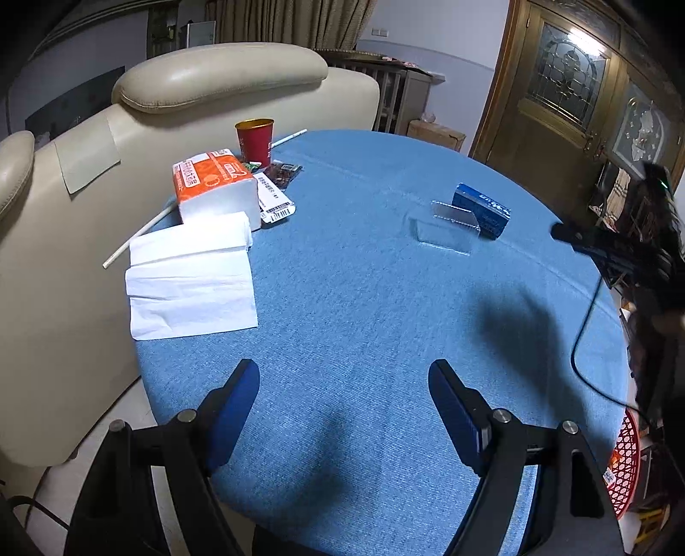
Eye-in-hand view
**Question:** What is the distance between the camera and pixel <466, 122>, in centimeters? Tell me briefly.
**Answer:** Measured from the camera, pixel <466, 122> is 189.6 centimeters away.

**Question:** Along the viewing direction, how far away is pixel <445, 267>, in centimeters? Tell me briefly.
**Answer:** Pixel <445, 267> sits 29.5 centimeters from the camera.

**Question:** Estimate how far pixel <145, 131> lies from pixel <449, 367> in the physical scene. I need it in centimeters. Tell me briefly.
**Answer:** Pixel <145, 131> lies at a distance from pixel <449, 367> of about 51.6 centimeters.

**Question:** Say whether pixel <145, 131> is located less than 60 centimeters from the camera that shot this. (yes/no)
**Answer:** yes

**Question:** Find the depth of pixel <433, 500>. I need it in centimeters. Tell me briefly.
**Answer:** Pixel <433, 500> lies at roughly 13.7 centimeters from the camera.

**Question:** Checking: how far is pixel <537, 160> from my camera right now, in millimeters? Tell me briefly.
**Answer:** Looking through the camera, pixel <537, 160> is about 1722 millimeters away.

